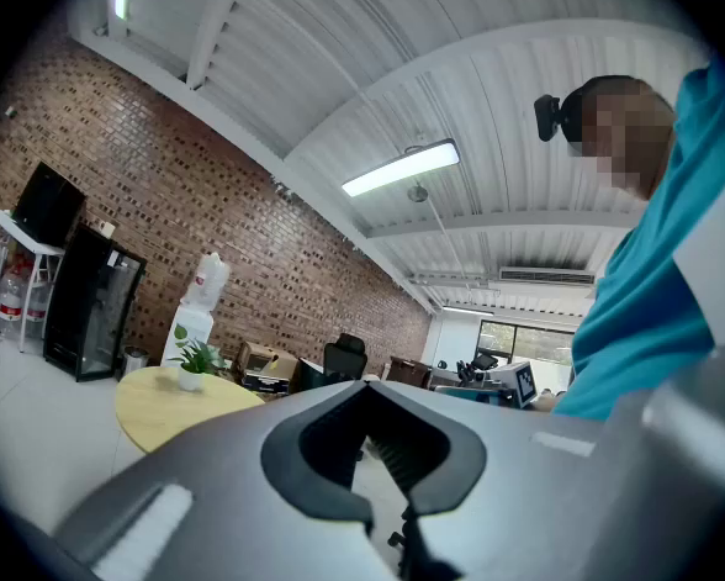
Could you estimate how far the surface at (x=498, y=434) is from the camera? Estimated at 0.044 m.
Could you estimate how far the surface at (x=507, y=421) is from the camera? Estimated at 0.049 m.
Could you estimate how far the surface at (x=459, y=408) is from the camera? Estimated at 0.064 m.
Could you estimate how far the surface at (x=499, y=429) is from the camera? Estimated at 0.046 m.
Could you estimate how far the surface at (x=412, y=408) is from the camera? Estimated at 0.069 m.
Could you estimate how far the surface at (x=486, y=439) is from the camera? Estimated at 0.043 m.
